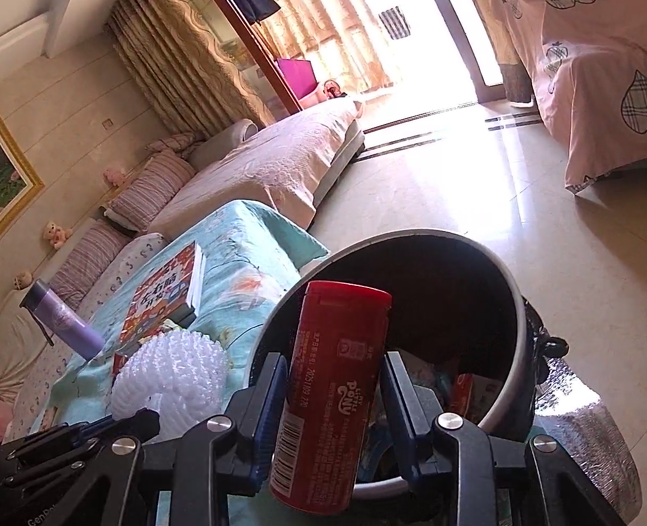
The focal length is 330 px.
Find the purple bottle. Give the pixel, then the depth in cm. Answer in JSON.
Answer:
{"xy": [63, 322], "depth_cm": 46.9}

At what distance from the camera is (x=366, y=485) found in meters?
0.130

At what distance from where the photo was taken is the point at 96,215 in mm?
2106

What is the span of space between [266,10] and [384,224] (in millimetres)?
2698

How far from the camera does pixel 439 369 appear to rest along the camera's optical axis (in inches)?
11.60

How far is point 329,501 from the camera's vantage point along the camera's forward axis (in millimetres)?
94

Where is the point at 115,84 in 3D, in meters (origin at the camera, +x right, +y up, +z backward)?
(-1.906, 1.648, -2.218)

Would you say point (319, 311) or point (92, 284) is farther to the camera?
point (92, 284)

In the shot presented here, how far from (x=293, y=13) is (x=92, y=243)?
3.004m

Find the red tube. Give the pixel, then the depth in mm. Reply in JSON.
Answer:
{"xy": [329, 396], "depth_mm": 100}

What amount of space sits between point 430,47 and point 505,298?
3.332m

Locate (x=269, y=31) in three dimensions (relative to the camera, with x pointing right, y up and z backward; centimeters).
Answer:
(-61.6, 260.7, -297.8)

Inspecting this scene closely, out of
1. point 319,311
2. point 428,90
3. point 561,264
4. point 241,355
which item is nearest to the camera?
point 319,311

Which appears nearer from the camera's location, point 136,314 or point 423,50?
point 136,314

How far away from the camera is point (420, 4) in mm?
2297

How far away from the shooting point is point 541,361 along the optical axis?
0.624ft

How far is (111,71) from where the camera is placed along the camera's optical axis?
7.105 feet

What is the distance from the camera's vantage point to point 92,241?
1879mm

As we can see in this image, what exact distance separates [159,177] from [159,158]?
232 mm
